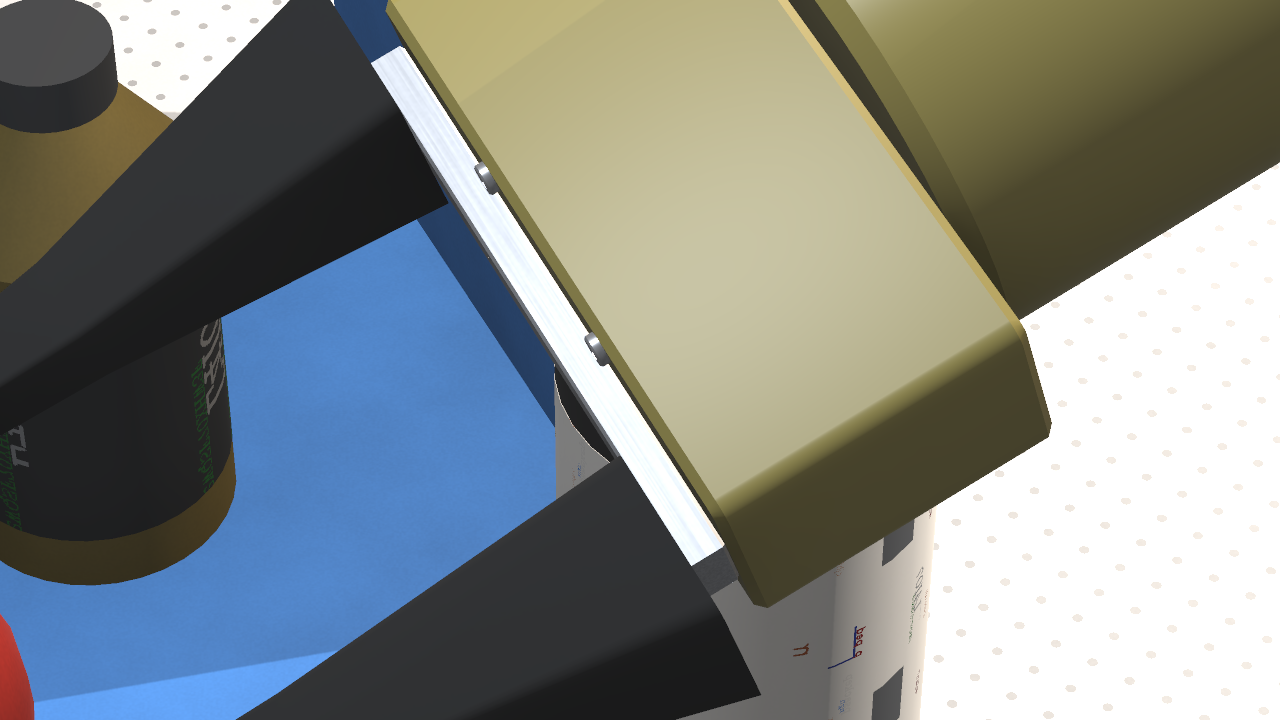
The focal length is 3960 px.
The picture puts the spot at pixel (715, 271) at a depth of 55 cm.
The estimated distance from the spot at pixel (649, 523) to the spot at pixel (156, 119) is 36 cm.
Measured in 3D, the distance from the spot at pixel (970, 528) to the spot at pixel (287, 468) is 16 cm.
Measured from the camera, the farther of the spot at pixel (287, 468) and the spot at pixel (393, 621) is the spot at pixel (287, 468).
